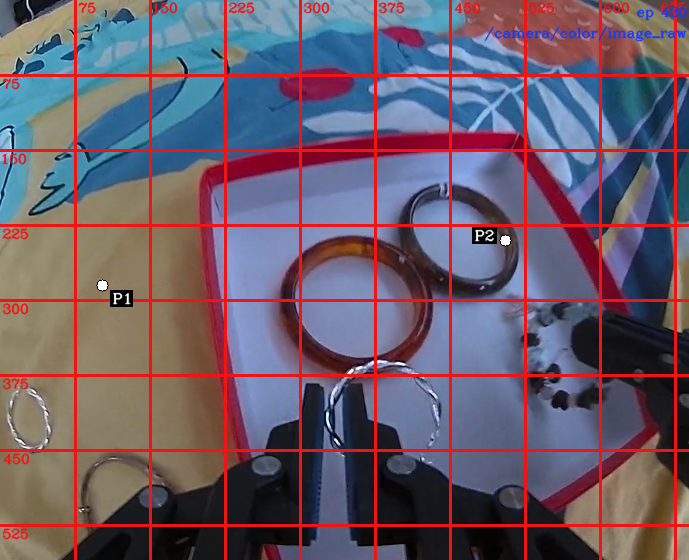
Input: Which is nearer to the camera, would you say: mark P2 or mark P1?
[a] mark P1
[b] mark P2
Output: a
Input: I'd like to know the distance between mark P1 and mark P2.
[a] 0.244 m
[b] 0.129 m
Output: a
